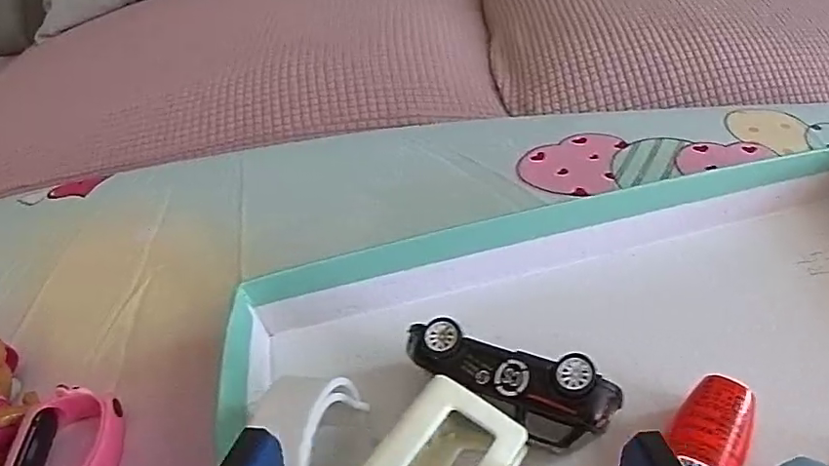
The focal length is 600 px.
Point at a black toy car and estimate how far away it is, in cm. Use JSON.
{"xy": [562, 402], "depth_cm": 17.0}
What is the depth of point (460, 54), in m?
0.47
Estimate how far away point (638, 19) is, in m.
0.44
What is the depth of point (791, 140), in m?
0.29
